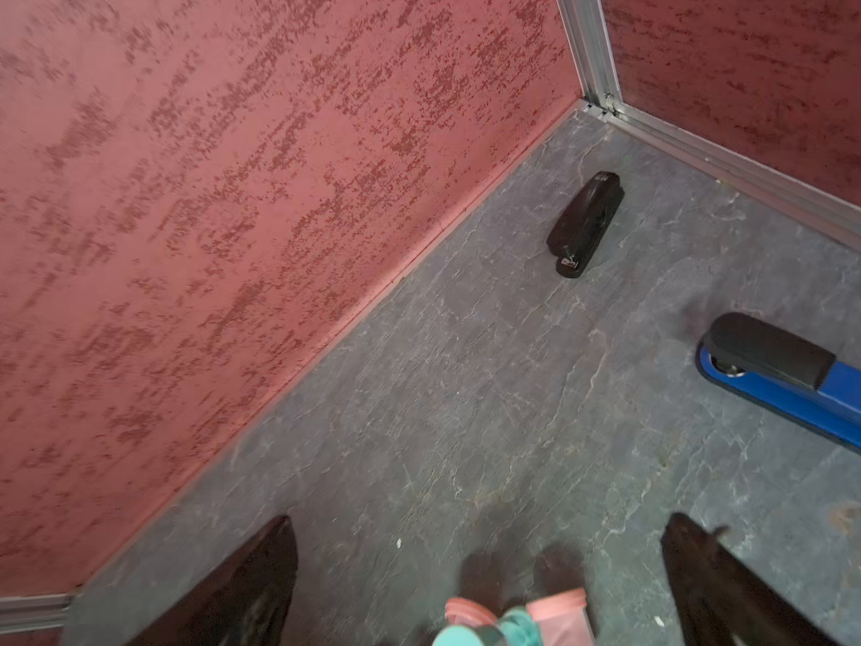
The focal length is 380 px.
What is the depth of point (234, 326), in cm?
50.0
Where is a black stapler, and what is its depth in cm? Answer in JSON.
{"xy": [585, 219], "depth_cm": 37.2}
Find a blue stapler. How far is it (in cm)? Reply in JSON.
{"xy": [782, 372], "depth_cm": 22.8}
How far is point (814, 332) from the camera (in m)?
0.273
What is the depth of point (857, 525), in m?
0.226
